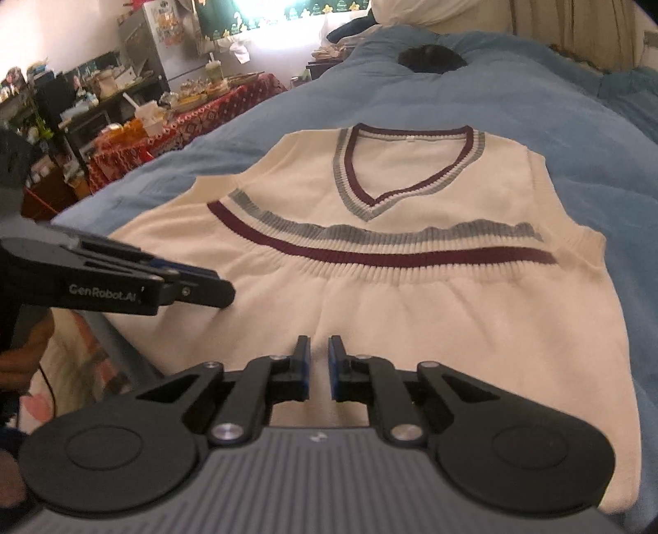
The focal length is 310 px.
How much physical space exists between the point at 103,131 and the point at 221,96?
64.9cm

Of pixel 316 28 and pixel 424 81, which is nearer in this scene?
pixel 424 81

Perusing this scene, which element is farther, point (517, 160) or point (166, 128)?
point (166, 128)

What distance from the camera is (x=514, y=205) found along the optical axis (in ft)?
0.761

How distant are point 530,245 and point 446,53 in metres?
1.215

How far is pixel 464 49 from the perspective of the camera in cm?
102.3

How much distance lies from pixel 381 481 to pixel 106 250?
0.200 metres

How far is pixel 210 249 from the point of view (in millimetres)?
256

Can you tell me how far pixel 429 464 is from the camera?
1.80 inches

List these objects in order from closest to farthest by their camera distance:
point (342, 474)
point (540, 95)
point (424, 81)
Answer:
point (342, 474), point (540, 95), point (424, 81)

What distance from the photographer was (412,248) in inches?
8.69

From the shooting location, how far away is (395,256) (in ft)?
0.722

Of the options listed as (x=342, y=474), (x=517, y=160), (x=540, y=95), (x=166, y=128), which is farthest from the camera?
(x=166, y=128)

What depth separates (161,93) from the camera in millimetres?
2239

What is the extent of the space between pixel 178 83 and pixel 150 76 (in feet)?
0.986

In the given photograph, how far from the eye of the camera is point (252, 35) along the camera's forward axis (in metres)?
1.992

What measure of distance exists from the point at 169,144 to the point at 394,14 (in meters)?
1.483

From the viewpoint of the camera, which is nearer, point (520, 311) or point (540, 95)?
point (520, 311)

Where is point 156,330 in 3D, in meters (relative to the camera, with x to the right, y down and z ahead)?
(-0.114, 0.040, 0.186)

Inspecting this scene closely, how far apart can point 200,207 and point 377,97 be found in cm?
51.6

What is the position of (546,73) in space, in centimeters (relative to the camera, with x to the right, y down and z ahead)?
(79.4, -70.2, 67.7)

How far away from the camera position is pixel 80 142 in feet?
6.089

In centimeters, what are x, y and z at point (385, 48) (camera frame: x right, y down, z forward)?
(30.7, -108.2, 116.0)
